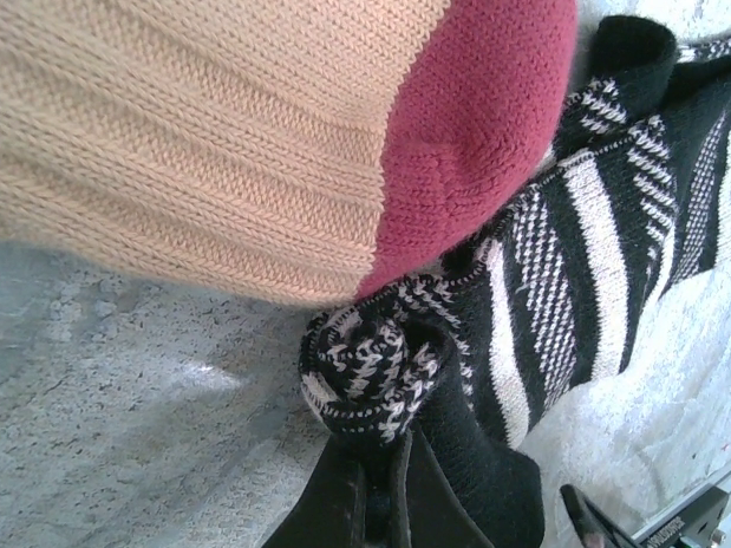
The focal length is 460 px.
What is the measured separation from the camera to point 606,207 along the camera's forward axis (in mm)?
122

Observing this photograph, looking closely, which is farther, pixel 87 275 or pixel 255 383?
pixel 255 383

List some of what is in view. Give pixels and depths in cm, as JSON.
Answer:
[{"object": "peach sock", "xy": [229, 130], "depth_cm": 6.4}, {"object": "striped sock", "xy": [376, 366], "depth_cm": 8.3}]

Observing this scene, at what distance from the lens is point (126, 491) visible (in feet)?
0.274

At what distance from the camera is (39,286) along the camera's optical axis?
67 mm

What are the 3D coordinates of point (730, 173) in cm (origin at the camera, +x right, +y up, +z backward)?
(13.8, 3.8, -17.2)

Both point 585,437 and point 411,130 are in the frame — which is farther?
point 585,437

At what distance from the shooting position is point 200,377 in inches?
3.36

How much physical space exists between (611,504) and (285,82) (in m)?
0.256

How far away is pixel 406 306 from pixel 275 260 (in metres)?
0.033

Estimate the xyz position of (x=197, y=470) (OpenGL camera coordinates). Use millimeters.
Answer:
(-33, -39, -91)

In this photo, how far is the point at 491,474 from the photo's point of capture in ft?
0.346

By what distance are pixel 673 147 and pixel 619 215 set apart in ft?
0.086

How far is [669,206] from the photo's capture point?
133 millimetres

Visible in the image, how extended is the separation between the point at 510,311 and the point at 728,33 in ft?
0.465

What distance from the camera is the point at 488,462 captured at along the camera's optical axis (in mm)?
105

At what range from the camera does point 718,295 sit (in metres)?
0.234
